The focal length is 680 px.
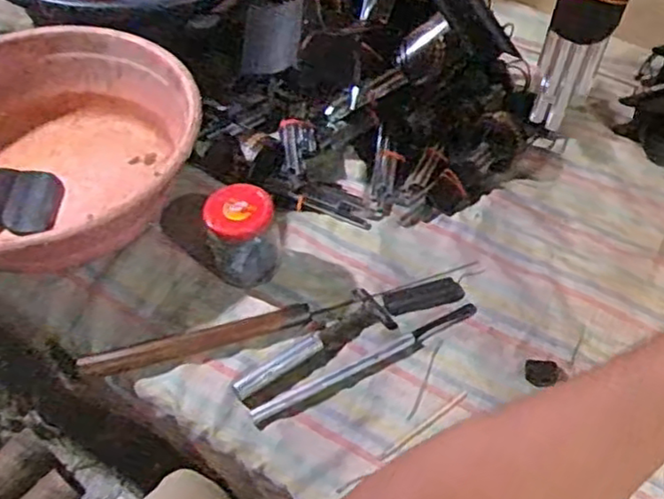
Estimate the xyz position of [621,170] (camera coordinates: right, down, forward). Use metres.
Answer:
(0.351, -0.096, 0.781)

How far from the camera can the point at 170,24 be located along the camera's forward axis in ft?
2.862

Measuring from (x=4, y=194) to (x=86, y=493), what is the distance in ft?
1.748

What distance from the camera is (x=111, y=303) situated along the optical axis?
2.429 feet

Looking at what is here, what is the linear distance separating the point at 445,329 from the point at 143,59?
483mm

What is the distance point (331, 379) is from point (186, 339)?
148mm

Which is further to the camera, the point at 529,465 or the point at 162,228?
the point at 162,228

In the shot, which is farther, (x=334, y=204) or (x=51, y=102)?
(x=51, y=102)

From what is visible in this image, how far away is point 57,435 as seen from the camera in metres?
1.129

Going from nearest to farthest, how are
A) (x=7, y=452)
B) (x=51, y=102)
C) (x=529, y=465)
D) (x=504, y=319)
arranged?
(x=529, y=465) < (x=504, y=319) < (x=51, y=102) < (x=7, y=452)

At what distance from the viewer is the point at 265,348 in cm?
66.8

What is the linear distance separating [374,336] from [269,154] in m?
0.247

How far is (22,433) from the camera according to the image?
44.01 inches

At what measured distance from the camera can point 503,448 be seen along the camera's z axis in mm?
323

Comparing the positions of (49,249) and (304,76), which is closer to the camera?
(49,249)

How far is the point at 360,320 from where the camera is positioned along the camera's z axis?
2.245 feet

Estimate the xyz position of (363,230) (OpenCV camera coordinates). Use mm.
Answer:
(37, -21, 757)

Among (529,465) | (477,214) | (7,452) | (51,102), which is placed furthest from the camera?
(7,452)

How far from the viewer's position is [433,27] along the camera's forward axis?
0.758m

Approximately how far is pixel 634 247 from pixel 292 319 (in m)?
0.384

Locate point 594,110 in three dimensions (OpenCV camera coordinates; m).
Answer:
(0.344, -0.181, 0.844)

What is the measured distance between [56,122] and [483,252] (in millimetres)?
544

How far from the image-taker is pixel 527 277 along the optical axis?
0.701 meters
